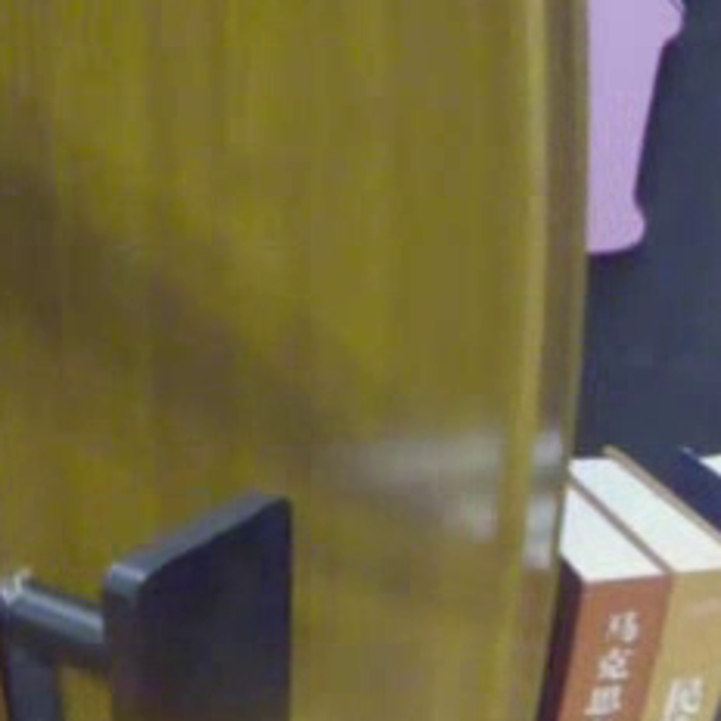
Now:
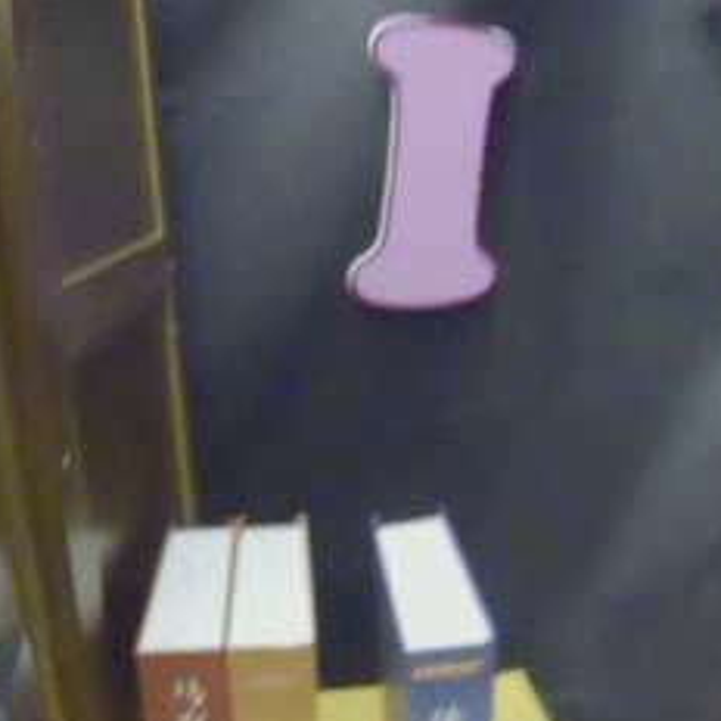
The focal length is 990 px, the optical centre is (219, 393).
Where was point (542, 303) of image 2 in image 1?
[681, 259]
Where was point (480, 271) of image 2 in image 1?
[635, 223]
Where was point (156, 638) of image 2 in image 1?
[593, 566]
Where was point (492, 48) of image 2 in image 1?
[667, 8]
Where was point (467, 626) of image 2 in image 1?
out of view
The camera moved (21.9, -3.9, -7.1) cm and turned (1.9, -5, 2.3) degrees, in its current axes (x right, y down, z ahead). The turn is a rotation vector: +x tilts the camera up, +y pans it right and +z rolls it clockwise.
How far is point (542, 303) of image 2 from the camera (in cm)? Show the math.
Match in image 1: (681, 259)
Lens distortion: too large to triangulate
Depth ≈ 92.0 cm
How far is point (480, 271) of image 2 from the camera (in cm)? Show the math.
Match in image 1: (635, 223)
Lens distortion: too large to triangulate
Depth ≈ 91.3 cm
